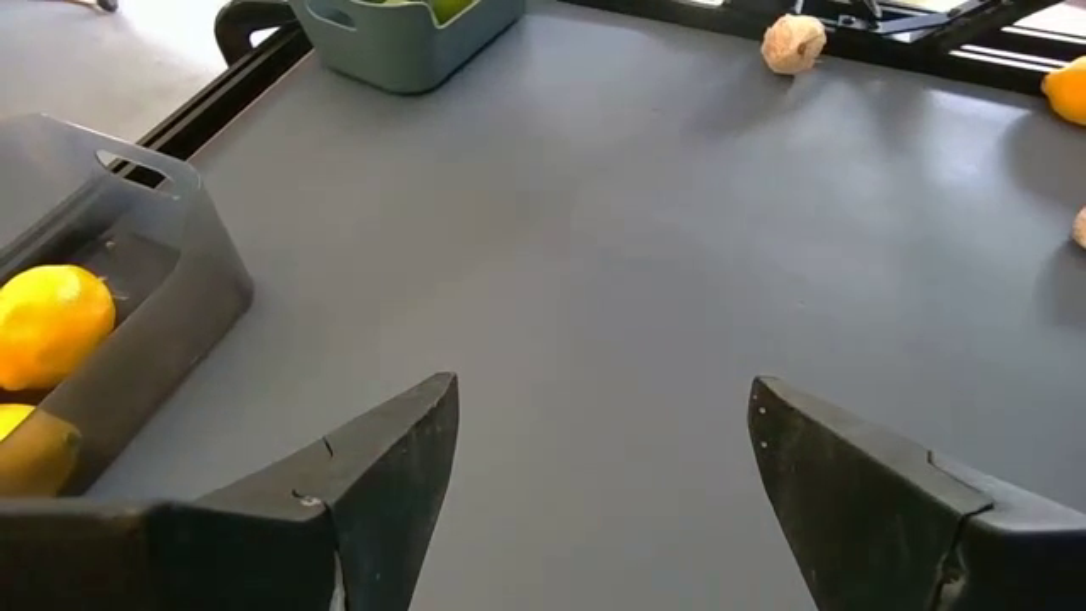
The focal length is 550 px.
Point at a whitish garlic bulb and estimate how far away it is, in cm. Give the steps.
Location: (793, 41)
Opposite edges: (762, 44), (823, 44)
Apparent span = 823 - 762 = 61 px
Real span ≈ 4.5 cm
Distance from the camera = focal length · real span / apparent span = 550 · 4.5 / 61 = 40.6 cm
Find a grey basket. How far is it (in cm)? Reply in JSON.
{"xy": [382, 43], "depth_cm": 39.2}
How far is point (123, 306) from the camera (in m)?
0.320
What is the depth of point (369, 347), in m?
0.308
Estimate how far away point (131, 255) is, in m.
0.344
